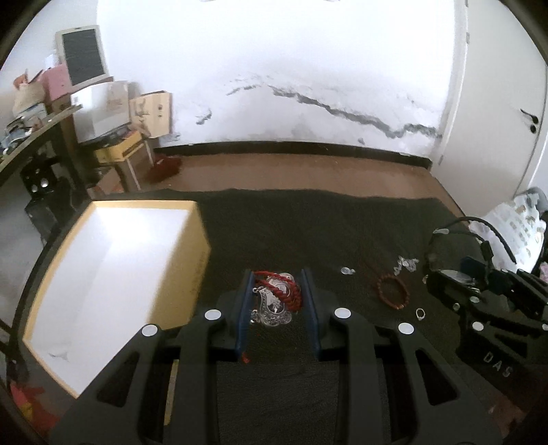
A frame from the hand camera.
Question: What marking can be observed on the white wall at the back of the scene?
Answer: A jagged grey patch or crack

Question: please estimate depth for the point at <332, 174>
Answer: 54.5 inches

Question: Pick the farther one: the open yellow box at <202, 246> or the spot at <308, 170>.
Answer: the spot at <308, 170>

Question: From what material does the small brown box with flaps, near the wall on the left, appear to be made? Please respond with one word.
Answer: Cardboard

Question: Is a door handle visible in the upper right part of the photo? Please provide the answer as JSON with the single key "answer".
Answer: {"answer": "yes"}

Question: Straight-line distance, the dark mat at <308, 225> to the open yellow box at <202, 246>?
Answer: 8.0 inches

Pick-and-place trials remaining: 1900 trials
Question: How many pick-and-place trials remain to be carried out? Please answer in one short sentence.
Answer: There are 1900 trials remaining.

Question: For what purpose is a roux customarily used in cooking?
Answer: Thickening sauces and soups

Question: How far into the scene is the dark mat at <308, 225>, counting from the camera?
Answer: 16.0 inches

